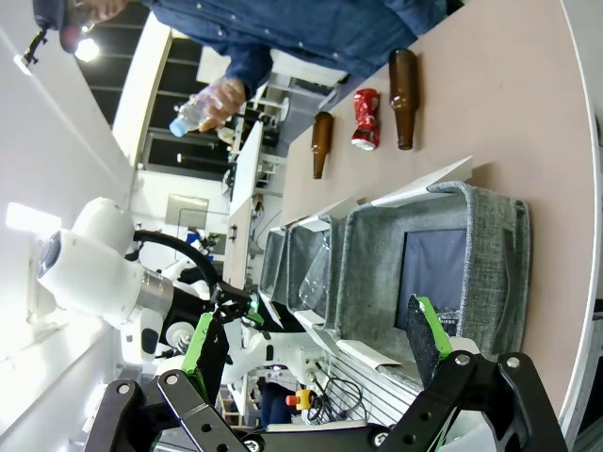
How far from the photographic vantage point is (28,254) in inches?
76.91

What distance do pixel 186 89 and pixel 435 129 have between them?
5.276m

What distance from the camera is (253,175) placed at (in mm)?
2389

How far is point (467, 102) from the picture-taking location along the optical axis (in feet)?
1.450

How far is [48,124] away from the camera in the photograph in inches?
79.85

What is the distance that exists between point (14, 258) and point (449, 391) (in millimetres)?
2618

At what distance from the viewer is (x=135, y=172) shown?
15.906 feet

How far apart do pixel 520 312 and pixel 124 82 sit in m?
5.575

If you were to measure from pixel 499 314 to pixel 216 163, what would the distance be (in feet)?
17.087

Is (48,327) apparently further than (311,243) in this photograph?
Yes

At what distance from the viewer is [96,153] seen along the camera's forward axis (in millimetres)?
3283

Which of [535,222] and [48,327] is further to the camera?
[48,327]

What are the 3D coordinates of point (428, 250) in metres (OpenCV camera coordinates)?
(0.185, 0.028, 0.495)

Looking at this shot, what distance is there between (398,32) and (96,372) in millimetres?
4571

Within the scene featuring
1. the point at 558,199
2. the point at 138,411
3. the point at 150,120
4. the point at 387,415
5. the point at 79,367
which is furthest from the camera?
the point at 150,120

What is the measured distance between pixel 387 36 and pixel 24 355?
2825mm

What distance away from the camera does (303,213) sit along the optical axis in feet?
3.552

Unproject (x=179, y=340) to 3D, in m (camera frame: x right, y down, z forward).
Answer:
(-0.158, 0.136, 0.395)

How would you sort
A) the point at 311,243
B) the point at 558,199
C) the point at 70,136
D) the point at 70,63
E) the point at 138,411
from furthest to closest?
the point at 70,136, the point at 70,63, the point at 311,243, the point at 558,199, the point at 138,411

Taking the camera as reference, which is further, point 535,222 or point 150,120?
point 150,120

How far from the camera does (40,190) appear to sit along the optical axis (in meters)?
2.092

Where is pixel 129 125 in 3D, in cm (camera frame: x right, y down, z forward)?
(-266.8, -160.6, 455.4)

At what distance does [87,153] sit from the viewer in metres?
2.987
